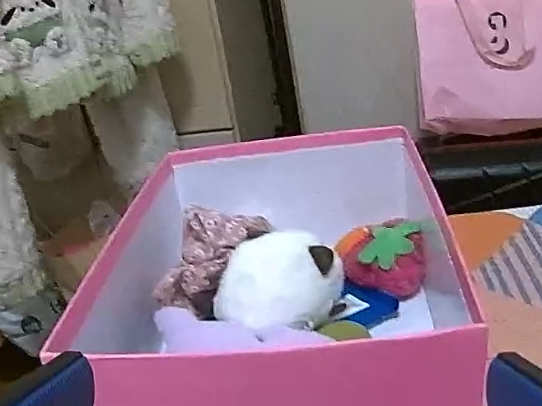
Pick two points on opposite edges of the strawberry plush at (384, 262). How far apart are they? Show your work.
Actual size ≈ 5.3 cm
Edges: (376, 224), (391, 295)
Size in pixels = √((391 − 376)² + (295 − 224)²) = 73 px
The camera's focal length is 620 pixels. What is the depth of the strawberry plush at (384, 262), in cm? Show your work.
Depth = focal length × actual size ÷ size in pixels = 620 × 5.3 ÷ 73 = 45.0 cm
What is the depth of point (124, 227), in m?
0.394
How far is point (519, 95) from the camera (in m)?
1.008
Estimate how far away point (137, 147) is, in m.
1.307
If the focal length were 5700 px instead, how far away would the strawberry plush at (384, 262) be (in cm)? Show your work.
Depth = focal length × actual size ÷ size in pixels = 5700 × 5.3 ÷ 73 = 413.8 cm
